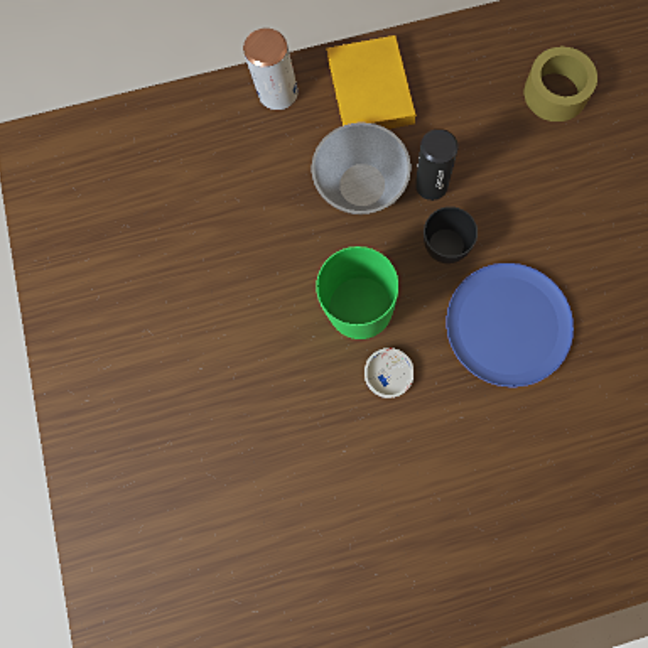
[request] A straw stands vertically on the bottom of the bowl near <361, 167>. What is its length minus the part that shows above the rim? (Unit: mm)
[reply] about 60 mm
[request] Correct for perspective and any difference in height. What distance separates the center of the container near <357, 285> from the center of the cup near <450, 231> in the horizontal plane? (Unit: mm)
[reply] about 169 mm
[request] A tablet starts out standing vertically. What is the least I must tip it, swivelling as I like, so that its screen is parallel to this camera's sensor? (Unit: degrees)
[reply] about 76 degrees
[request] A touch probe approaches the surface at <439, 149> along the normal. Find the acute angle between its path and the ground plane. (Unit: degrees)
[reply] about 89 degrees
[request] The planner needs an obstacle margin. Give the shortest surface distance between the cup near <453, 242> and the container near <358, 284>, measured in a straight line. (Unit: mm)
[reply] about 75 mm
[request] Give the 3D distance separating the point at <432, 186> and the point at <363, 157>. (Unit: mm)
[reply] about 136 mm
